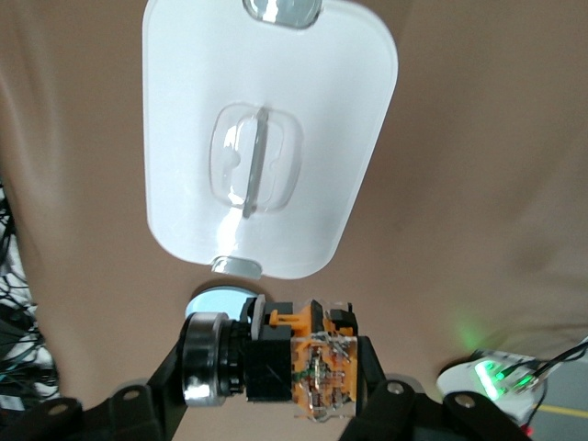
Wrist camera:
Question: What depth would a depth sensor at the camera report for the box located at (265, 138)? (Unit: inches)
Answer: 14.5in

Question: Seen from the camera, which is farther off, the switch located at (295, 357) or the spot at pixel (320, 252)?
Answer: the spot at pixel (320, 252)

Question: What is the distance between the camera and the spot at pixel (372, 254)? (Unit: inches)
Answer: 25.7in

Question: Would the spot at pixel (164, 39) be farther from the viewpoint than the spot at pixel (416, 314)?
Answer: no

Question: How far is the spot at pixel (55, 178) to the box located at (265, 138)? (Unit: inches)
Answer: 16.1in

